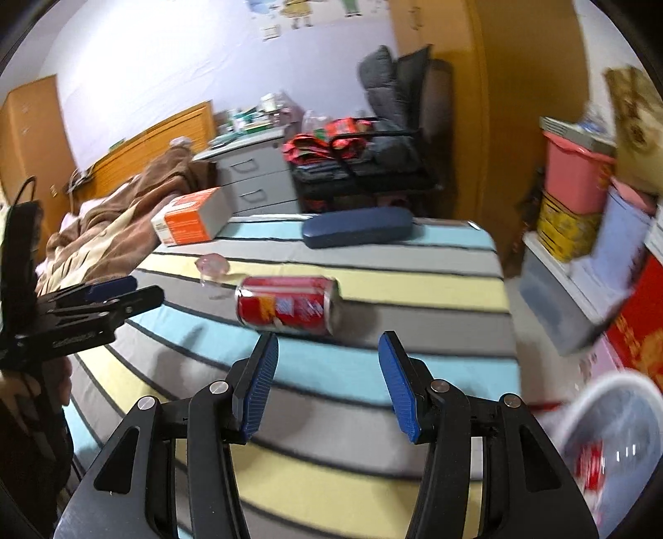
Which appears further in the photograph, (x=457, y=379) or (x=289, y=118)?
(x=289, y=118)

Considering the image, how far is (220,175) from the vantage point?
0.926m

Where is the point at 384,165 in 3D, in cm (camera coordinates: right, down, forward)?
(18.7, -34.3, 73.3)

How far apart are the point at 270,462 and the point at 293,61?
1.503m

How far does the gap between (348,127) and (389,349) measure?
3.187 ft

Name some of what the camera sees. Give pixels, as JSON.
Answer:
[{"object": "white trash bin", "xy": [613, 430]}]

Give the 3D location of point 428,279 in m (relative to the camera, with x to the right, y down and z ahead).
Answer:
(0.110, 0.005, 0.255)

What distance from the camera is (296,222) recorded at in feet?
1.305

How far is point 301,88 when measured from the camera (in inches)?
42.42

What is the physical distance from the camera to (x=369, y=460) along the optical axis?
0.447 ft

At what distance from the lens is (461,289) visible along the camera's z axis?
0.236 metres

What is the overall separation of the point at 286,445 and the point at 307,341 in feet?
0.313

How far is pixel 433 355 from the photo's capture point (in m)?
0.189

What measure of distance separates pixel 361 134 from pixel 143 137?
1372 mm

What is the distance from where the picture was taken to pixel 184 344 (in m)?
0.239

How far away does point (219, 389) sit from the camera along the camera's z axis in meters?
0.073

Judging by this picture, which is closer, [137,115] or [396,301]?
[396,301]

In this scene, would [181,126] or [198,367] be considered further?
[181,126]
